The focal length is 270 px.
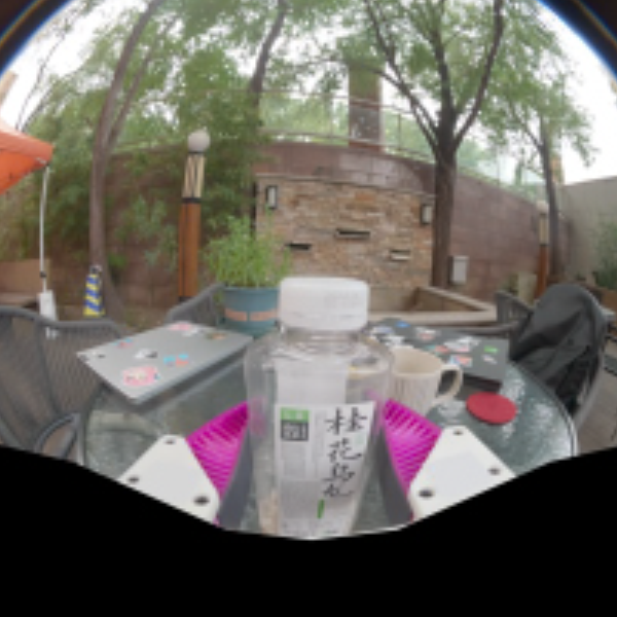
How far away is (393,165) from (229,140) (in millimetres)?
2241

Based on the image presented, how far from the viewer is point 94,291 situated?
2.15 metres

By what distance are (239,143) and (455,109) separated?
3.35m

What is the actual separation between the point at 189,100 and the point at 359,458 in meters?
3.62

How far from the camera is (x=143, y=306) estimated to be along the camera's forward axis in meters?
2.90

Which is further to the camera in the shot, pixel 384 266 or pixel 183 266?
pixel 384 266

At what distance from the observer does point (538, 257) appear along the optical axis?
3870 millimetres

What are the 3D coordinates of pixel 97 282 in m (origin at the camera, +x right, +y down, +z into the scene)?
(-2.245, -0.241, 2.179)

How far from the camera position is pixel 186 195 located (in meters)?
2.25

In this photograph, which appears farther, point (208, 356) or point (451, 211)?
point (451, 211)

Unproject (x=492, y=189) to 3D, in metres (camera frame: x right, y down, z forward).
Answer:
(3.129, -1.980, 3.446)

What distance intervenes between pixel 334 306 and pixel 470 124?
439.3cm

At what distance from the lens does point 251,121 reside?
2.59 metres

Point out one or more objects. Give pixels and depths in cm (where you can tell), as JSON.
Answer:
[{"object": "clear bottle", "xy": [322, 402]}, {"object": "brick wall", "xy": [368, 214], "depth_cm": 338.9}, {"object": "white cup", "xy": [421, 371]}, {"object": "glass desk", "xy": [106, 433]}]

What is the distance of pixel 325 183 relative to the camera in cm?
323.8

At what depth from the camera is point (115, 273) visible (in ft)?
8.93

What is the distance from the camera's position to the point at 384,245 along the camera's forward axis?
11.501ft
